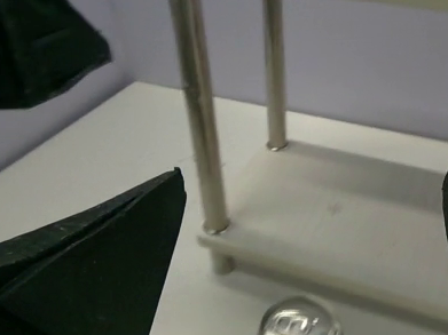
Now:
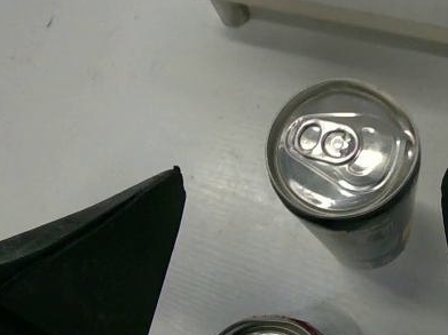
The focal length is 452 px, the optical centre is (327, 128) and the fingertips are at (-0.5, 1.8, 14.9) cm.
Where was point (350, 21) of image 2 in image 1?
[305, 276]
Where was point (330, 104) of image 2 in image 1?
[296, 308]
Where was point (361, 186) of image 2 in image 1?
out of view
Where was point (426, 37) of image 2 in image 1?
[353, 292]
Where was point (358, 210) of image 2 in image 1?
out of view
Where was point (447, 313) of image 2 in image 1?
out of view
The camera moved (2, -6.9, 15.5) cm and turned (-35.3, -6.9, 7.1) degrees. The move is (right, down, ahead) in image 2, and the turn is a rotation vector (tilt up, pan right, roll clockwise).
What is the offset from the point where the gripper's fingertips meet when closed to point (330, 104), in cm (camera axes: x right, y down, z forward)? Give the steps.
Match in image 1: (296, 308)
Lens distortion: small
With the camera's turn undone = (296, 308) rotated by (35.3, 6.9, -7.1) degrees = (356, 18)
Shift in y = 18 - 104 = -86 px
Pixels from centre = 18 - 128 = -110 px
Depth = (focal length * move down - pixels from centre * move ahead) / shift = (452 * (-6.9) - (-110) * 15.5) / (-86) = (-3118.8 - (-1705)) / (-86) = -1413.8 / (-86) = 16.4 cm
Right of the camera = (x - centre x) * depth / focal length = (330 - 327) * 16.4 / 452 = 0.1 cm
Down from the camera = (y - centre y) * depth / focal length = (104 - 128) * 16.4 / 452 = -0.9 cm
Offset = (right, down, depth) - fingertips = (0.1, -0.9, 16.4) - (-0.5, 1.8, 14.9) = (0.6, -2.7, 1.5) cm
Between the fingers? no
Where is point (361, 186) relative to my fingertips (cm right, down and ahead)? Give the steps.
Match in image 1: out of view, so can't triangulate
Estimated depth: about 15.3 cm
Right of the camera = (x - centre x) * depth / focal length = (361 - 327) * 15.3 / 452 = 1.2 cm
Down from the camera = (y - centre y) * depth / focal length = (186 - 128) * 15.3 / 452 = 2.0 cm
Offset = (right, down, depth) - fingertips = (1.2, 2.0, 15.3) - (-0.5, 1.8, 14.9) = (1.7, 0.2, 0.4) cm
Between the fingers? yes
